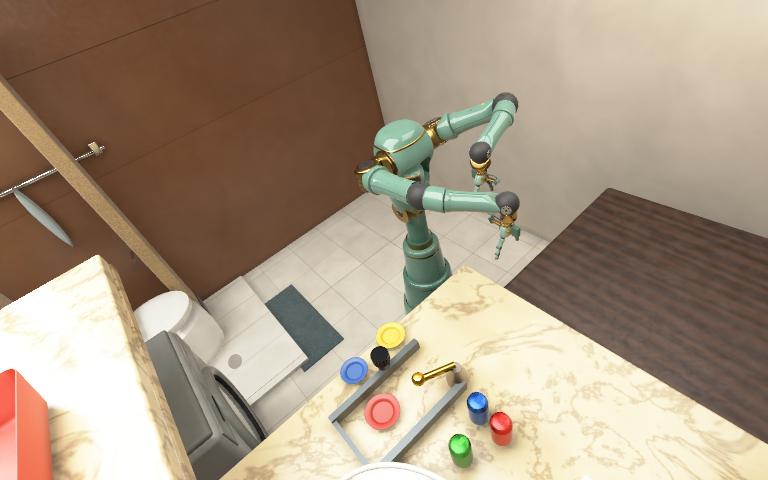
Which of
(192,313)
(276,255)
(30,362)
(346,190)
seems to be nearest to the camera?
(30,362)

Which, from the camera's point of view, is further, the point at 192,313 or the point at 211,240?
the point at 211,240

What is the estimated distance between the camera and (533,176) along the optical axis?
2492 mm

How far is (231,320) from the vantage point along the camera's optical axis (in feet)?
9.253

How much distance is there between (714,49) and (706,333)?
1059 millimetres

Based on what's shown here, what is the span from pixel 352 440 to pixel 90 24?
2373 mm

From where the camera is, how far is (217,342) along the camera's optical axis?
103.01 inches

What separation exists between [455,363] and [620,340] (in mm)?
576

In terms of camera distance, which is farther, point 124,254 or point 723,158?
point 124,254

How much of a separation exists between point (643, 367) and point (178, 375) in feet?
5.445

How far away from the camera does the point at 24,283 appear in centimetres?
226.6

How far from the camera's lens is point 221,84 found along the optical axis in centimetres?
249.1

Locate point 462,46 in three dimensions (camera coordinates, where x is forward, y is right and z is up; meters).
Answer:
(2.326, 0.475, 1.170)

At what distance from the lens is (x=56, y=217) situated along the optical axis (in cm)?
223.1

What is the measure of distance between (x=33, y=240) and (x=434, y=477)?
253.5 centimetres

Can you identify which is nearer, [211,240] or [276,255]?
[211,240]

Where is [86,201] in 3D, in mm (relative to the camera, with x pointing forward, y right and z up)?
(2291, -1772, 229)

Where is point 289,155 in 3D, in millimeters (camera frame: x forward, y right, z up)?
(3011, -740, 662)

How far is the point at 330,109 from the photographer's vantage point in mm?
3071

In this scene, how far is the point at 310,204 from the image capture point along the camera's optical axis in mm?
3334

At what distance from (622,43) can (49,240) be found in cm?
317.1

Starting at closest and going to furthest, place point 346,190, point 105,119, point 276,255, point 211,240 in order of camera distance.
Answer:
point 105,119
point 211,240
point 276,255
point 346,190

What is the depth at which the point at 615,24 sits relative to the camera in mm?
1646
